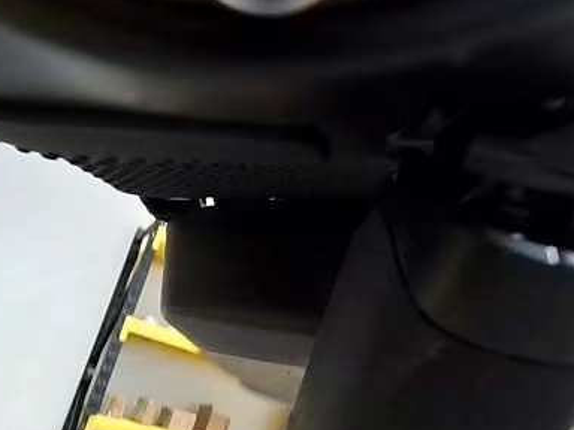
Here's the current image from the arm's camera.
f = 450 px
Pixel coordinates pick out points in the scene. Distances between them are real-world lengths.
Pixel (402, 247) and pixel (507, 272) are sixteen millimetres apart.
Pixel (473, 338) and pixel (349, 160) are thirty-four millimetres apart.
Pixel (371, 429) and pixel (254, 127) are fifty-four millimetres apart.
The depth of pixel (402, 247) is seventy-two millimetres.
